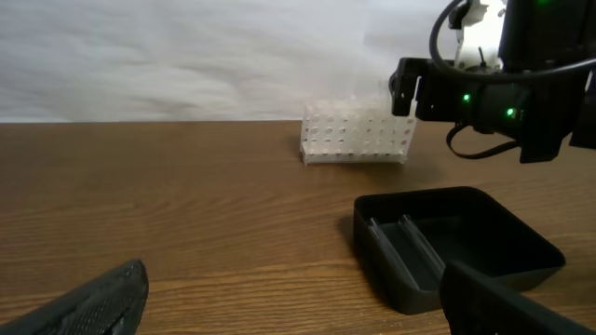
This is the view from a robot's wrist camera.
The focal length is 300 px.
Q1. Is the black tray at (477, 235) still farther away than 0.1 m along the line the tool tip is pointing?
A1. Yep.

Q2. Lateral offset direction of the black tray at (477, 235) relative to the TCP: left or right?
A2. Right.

